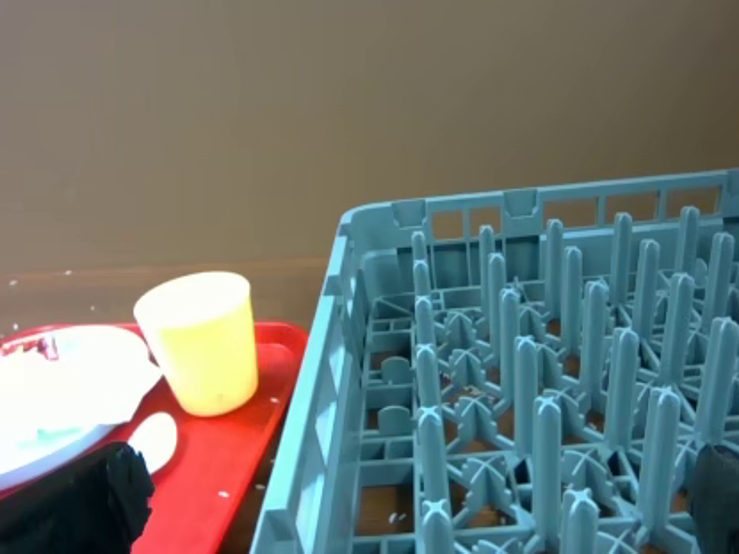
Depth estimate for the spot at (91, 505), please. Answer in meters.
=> 0.084 m
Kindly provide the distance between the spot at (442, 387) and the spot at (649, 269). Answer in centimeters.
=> 17.5 cm
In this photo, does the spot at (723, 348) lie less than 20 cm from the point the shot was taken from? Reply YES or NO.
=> NO
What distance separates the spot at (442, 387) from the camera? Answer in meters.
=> 0.418 m
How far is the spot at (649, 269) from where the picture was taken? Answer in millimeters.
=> 409 mm
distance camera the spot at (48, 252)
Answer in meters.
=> 0.716 m
